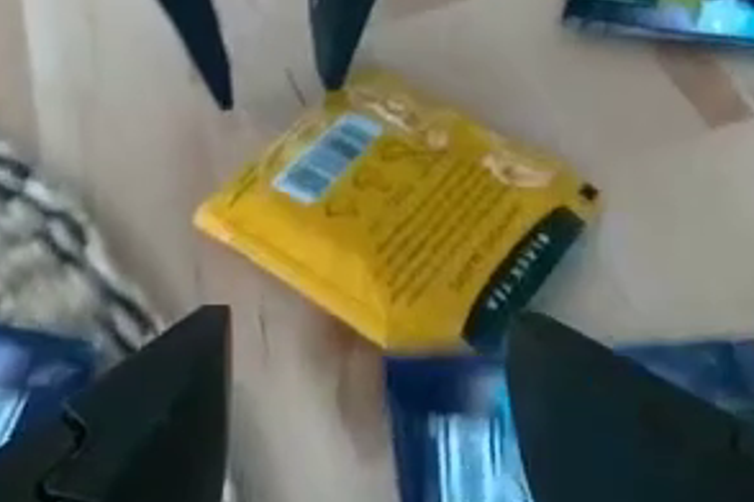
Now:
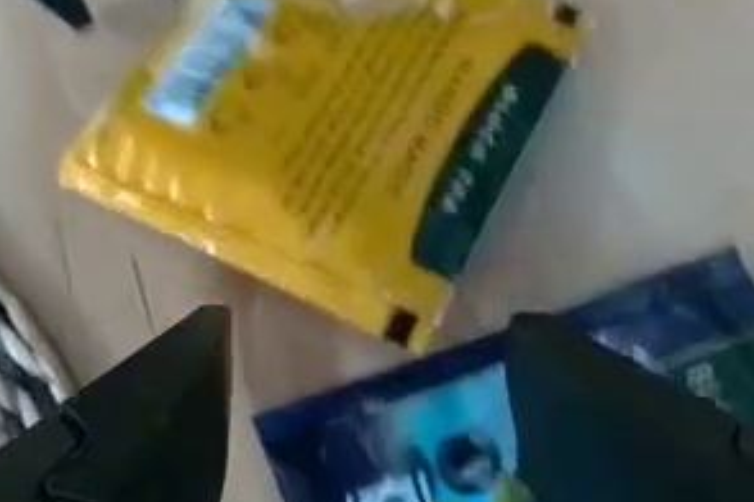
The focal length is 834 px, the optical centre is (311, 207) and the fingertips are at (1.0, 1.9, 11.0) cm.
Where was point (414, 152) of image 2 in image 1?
[471, 263]
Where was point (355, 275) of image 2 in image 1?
[422, 338]
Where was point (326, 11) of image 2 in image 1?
[420, 148]
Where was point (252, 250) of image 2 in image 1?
[349, 305]
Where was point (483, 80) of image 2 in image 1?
[526, 225]
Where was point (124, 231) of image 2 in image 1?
[251, 275]
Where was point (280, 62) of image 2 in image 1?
[382, 176]
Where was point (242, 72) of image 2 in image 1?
[352, 176]
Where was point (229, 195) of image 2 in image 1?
[334, 262]
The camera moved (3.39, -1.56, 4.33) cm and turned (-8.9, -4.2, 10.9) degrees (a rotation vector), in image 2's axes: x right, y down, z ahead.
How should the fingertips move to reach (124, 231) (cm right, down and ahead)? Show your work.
Match in image 1: (251, 275)
Lens distortion: small
Corrected for the turn = (251, 275) rotated by (8.9, 4.2, -10.9) degrees = (314, 150)
Shift in x = 314 - 124 = 190 px
Pixels from centre = 314 - 311 = 3 px
Depth = (focal length * move right - pixels from centre * move ahead) / shift = (834 * 3.39 - 3 * 4.33) / 190 = (2827.26 - 12.99) / 190 = 2814.27 / 190 = 14.8 cm
Right of the camera = (x - centre x) * depth / focal length = (124 - 311) * 14.8 / 834 = -3.3 cm
Down from the camera = (y - centre y) * depth / focal length = (231 - 207) * 14.8 / 834 = 0.4 cm
From the fingertips = (right, down, depth) - fingertips = (-3.3, 0.4, 14.8) - (1.0, 1.9, 11.0) = (-4.3, -1.5, 3.8) cm
Is that point where the fingertips would close? no
